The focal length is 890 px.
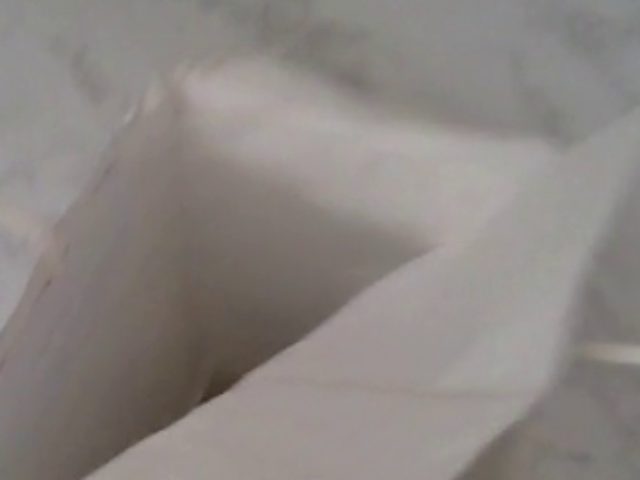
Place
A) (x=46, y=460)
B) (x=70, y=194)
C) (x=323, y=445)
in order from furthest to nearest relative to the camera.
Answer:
(x=70, y=194) → (x=46, y=460) → (x=323, y=445)

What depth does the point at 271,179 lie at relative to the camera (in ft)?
0.930

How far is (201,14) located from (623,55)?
0.280 meters

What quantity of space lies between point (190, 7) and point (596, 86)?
0.272 meters

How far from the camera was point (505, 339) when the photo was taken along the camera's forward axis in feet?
0.718

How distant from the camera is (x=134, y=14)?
61.6cm

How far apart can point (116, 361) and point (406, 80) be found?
36.7cm

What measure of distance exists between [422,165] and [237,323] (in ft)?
0.501

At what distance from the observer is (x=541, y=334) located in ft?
0.713

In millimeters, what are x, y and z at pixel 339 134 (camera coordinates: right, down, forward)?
(5, -30, 258)

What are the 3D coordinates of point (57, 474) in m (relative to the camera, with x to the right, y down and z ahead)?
(-0.079, 0.071, 0.257)

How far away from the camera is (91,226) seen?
234 mm

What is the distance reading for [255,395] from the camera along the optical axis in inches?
8.09

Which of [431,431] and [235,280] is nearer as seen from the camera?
[431,431]

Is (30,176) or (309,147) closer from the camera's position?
(309,147)

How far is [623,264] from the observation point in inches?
21.29

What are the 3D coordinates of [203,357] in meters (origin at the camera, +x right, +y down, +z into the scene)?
(-0.054, 0.054, 0.404)

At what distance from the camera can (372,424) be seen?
0.203m

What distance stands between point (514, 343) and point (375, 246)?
8.1 cm

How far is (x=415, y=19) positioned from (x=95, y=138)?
232mm

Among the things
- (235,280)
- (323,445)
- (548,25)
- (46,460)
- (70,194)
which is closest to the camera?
(323,445)

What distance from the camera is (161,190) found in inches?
10.81

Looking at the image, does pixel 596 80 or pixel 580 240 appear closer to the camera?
pixel 580 240
